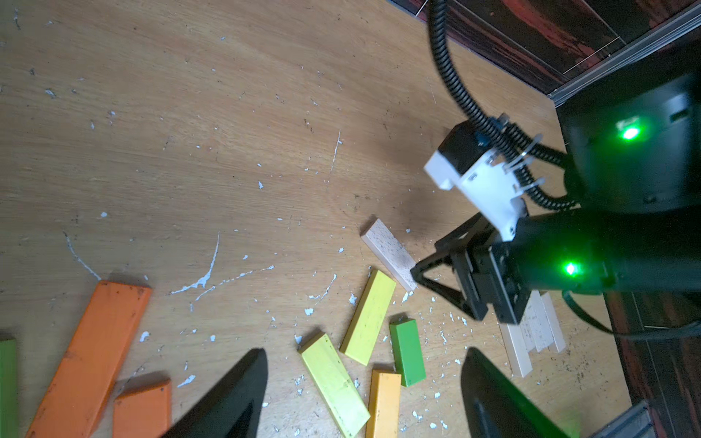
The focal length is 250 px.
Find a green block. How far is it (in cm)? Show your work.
Location: (402, 330)
Opposite edges: (394, 355), (421, 351)
Span in the image = sqrt((421 - 394)^2 + (355 - 351)^2) = 27 px
Real span ≈ 3.2 cm
Distance = focal length * real span / span in the image = 250 * 3.2 / 27 = 29.6 cm
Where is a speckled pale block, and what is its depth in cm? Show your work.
Location: (378, 238)
Opposite edges: (369, 227), (412, 278)
Span in the image = sqrt((412 - 369)^2 + (278 - 227)^2) = 67 px
Real span ≈ 8.1 cm
Distance = focal length * real span / span in the image = 250 * 8.1 / 67 = 30.2 cm
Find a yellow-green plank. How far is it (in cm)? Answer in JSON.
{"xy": [334, 385], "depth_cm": 23.2}
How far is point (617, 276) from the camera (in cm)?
14.8
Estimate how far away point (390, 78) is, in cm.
39.1
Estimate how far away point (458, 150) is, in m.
0.184
